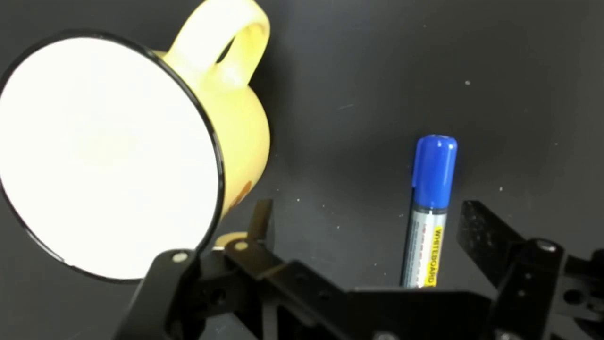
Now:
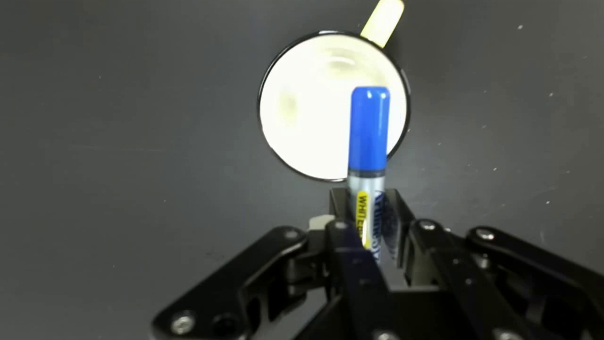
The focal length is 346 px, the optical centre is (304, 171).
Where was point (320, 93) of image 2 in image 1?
[84, 137]
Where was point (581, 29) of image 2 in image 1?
[558, 102]
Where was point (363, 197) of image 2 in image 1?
moved
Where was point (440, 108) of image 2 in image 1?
[345, 178]
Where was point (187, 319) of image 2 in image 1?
on the gripper
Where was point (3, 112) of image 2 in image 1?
out of view
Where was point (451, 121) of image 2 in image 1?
[359, 198]
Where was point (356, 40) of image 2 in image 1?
[133, 58]
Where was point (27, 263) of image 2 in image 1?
out of view
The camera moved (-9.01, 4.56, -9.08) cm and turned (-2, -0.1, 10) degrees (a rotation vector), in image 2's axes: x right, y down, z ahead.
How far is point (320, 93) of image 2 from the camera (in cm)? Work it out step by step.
Match in image 1: (84, 137)
Lens distortion: small
Corrected for the turn = (84, 137) rotated by (2, 0.1, -10) degrees = (81, 164)
Shift in x = 81 − 320 = -239 px
Pixels from centre = 81 − 304 = -223 px
Depth = (focal length × move right − pixels from centre × move ahead) ÷ shift = (346 × (-9.01) − (-223) × (-9.08)) ÷ (-239) = (-3117.46 − 2024.84) ÷ (-239) = -5142.3 ÷ (-239) = 21.5 cm
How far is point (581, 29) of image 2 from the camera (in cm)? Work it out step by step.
Match in image 1: (558, 102)
Lens distortion: small
Corrected for the turn = (558, 102) rotated by (2, 0.1, -10) degrees = (544, 46)
Shift in x = 544 − 581 = -37 px
Pixels from centre = 544 − 304 = 240 px
Depth = (focal length × move right − pixels from centre × move ahead) ÷ shift = (346 × (-9.01) − 240 × (-9.08)) ÷ (-37) = (-3117.46 − (-2179.2)) ÷ (-37) = -938.26 ÷ (-37) = 25.4 cm
